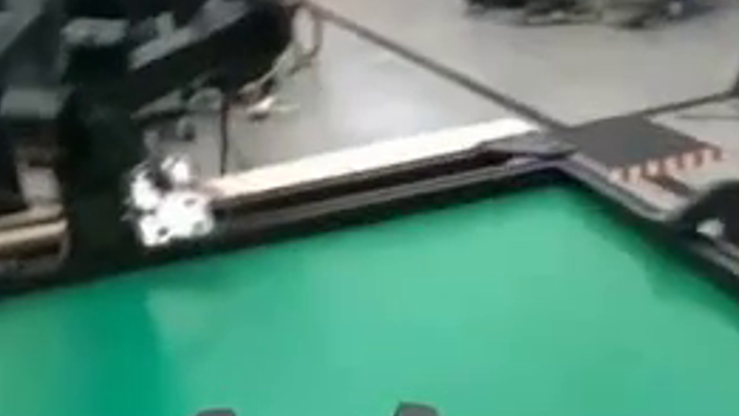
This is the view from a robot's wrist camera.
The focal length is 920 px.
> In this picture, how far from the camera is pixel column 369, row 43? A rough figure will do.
4323 mm.
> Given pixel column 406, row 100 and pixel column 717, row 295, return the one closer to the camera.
Pixel column 717, row 295.
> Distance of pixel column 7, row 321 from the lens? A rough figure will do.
603 mm.
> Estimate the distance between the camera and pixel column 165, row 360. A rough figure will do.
547 mm.
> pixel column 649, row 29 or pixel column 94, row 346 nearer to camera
Pixel column 94, row 346.
